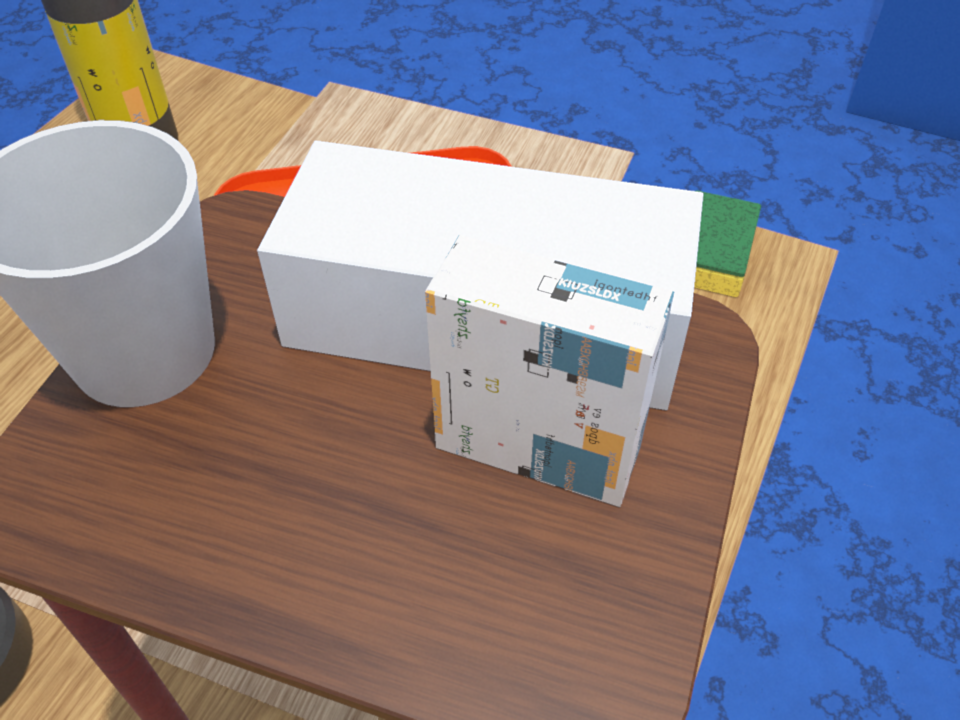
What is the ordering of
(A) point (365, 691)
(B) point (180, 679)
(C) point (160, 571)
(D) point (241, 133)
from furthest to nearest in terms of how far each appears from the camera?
(D) point (241, 133) > (B) point (180, 679) > (C) point (160, 571) > (A) point (365, 691)

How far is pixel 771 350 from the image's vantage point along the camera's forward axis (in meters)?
0.755

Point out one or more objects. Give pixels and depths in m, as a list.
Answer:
- box (409,215): 0.346 m

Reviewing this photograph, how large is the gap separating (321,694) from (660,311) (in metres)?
0.157

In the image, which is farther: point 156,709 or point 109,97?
point 109,97

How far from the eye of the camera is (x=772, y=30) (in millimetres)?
2512

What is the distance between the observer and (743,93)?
2333mm

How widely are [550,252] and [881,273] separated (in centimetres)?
179.4

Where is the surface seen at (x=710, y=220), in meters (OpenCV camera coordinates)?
(0.197, -0.119, 0.808)

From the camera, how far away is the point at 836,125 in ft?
7.380

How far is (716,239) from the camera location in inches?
31.24

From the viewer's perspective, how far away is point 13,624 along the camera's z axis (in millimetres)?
578

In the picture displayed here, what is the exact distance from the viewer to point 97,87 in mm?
837

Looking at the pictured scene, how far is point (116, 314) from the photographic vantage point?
1.019 feet

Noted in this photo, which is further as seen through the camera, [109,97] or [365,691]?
[109,97]

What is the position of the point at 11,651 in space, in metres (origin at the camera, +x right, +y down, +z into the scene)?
(-0.283, 0.176, 0.571)

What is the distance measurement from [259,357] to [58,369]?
0.256ft

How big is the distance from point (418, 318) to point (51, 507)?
14.5cm
